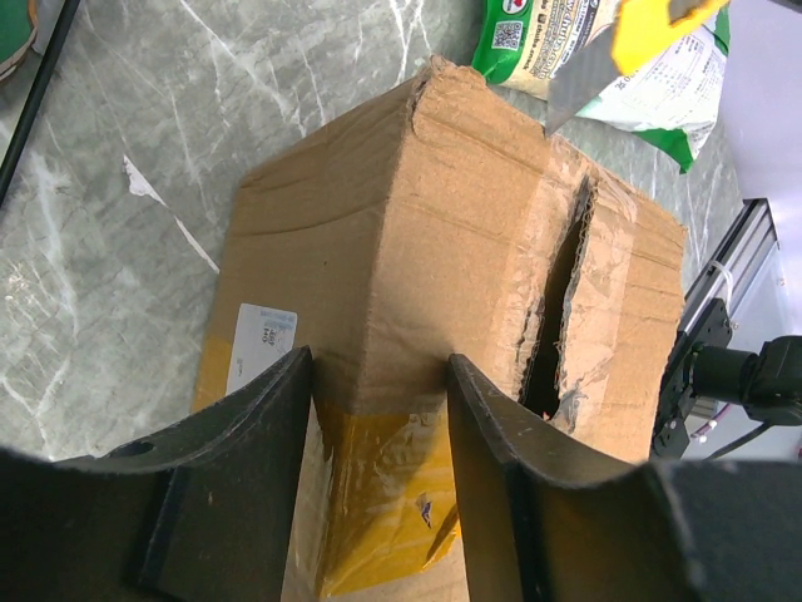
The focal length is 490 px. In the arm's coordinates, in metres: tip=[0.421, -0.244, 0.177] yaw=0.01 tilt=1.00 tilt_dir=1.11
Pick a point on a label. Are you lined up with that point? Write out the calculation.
Label: pixel (266, 331)
Where the gripper would land if lowered straight down: (379, 362)
Gap right in the image ≈ -0.015 m
Gap up in the image ≈ 0.005 m
Image right, in the arm's axes = (cos(yaw), sin(yaw)) = (cos(0.01), sin(0.01)) = (1.000, 0.010)
Image up, in the arm's axes = (-sin(yaw), cos(yaw)) = (-0.010, 1.000)
Move = gap right * image right + gap up * image up = -0.015 * (1.000, 0.010) + 0.005 * (-0.010, 1.000) = (-0.015, 0.005) m
Goal = tip + move = (0.421, -0.244) + (-0.015, 0.005) = (0.406, -0.239) m
Distance to move = sqrt((-0.015)^2 + 0.005^2) = 0.016 m
Lined up (within 0.02 m)? 0.016 < 0.02, so yes
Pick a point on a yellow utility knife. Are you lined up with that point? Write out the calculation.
Yellow utility knife: pixel (647, 25)
Where the gripper would land if lowered straight down: (379, 362)
Gap right in the image ≈ 0.067 m
Gap up in the image ≈ 0.103 m
Image right, in the arm's axes = (cos(yaw), sin(yaw)) = (cos(0.01), sin(0.01)) = (1.000, 0.010)
Image up, in the arm's axes = (-sin(yaw), cos(yaw)) = (-0.010, 1.000)
Move = gap right * image right + gap up * image up = 0.067 * (1.000, 0.010) + 0.103 * (-0.010, 1.000) = (0.066, 0.104) m
Goal = tip + move = (0.421, -0.244) + (0.066, 0.104) = (0.487, -0.140) m
Distance to move = sqrt(0.066^2 + 0.104^2) = 0.123 m
Lined up (within 0.02 m)? 0.123 >= 0.02, so no
